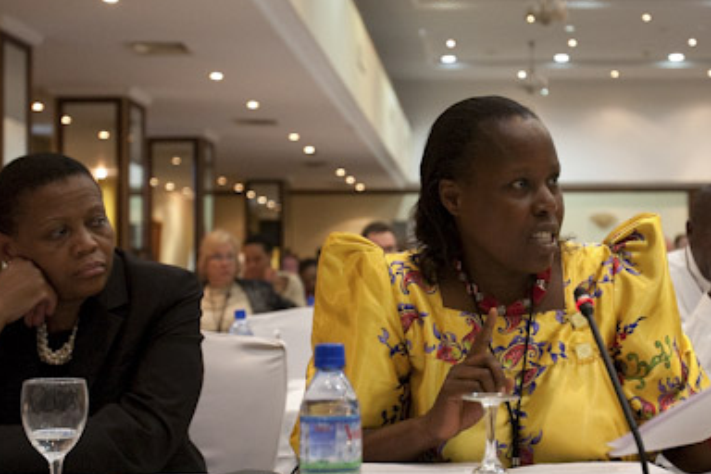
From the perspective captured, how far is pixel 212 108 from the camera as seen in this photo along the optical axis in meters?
11.6

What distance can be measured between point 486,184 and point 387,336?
0.29m

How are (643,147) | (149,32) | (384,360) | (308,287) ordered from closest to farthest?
(384,360) < (149,32) < (308,287) < (643,147)

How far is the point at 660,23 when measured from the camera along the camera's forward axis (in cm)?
1374

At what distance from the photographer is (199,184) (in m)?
13.4

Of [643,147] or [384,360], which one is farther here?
[643,147]

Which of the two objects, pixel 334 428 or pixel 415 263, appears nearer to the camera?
pixel 334 428

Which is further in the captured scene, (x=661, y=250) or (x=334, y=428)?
(x=661, y=250)

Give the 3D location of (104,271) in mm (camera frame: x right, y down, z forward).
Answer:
(-438, 61, 1982)

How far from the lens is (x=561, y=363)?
5.58 feet

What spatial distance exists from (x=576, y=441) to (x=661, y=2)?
39.3 feet

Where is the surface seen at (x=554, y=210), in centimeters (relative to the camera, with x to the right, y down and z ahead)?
(31, -4, 167)

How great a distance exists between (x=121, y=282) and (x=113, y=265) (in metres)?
0.04

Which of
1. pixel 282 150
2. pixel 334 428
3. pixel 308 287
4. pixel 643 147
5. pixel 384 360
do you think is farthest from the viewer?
pixel 643 147

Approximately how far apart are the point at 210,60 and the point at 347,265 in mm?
7559

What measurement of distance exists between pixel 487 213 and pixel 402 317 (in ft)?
0.72

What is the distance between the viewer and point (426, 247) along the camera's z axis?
1.90 metres

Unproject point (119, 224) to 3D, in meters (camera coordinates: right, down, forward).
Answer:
(-2.19, -0.11, 10.52)

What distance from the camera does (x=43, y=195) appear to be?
1.98 meters

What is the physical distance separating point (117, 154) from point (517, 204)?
9321 millimetres

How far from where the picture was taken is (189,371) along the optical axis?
200 centimetres

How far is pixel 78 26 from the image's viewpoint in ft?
26.2

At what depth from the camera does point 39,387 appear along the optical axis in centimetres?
143
